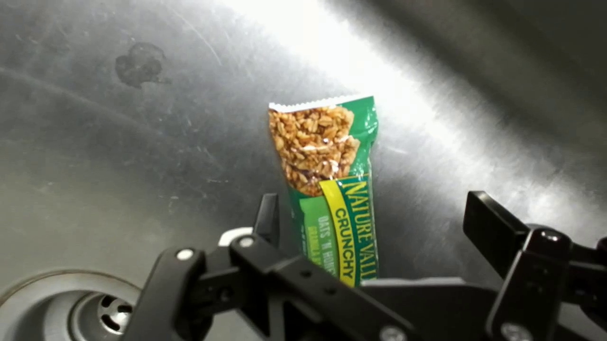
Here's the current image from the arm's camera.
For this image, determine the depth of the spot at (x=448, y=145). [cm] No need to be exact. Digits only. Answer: 19
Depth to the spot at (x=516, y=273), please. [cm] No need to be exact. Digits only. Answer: 9
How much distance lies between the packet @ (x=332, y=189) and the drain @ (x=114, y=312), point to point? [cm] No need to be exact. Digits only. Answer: 20
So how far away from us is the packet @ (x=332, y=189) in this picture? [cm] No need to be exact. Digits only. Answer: 16
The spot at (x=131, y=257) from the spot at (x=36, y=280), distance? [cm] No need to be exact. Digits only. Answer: 6
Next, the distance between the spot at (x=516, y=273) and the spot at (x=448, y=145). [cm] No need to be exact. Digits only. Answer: 11
